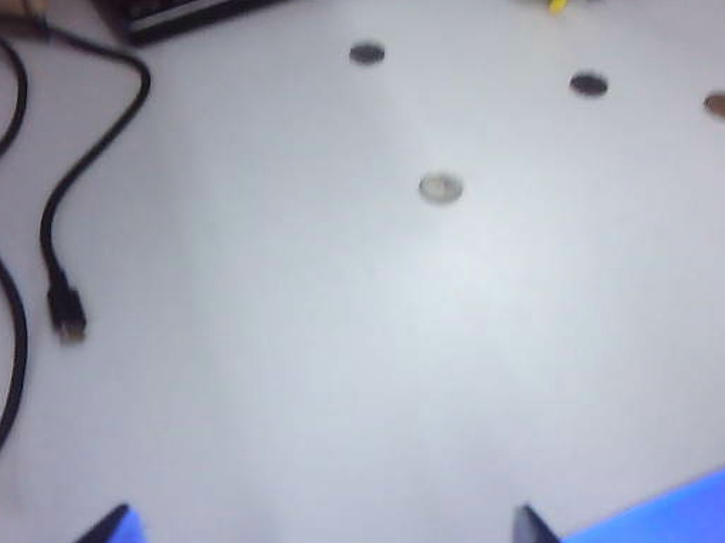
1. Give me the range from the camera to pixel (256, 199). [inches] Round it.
11
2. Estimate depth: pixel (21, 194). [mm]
287
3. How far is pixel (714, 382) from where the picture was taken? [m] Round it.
0.23
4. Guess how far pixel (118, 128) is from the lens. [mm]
307
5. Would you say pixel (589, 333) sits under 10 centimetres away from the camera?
nope
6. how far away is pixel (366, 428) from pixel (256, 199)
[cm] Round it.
11
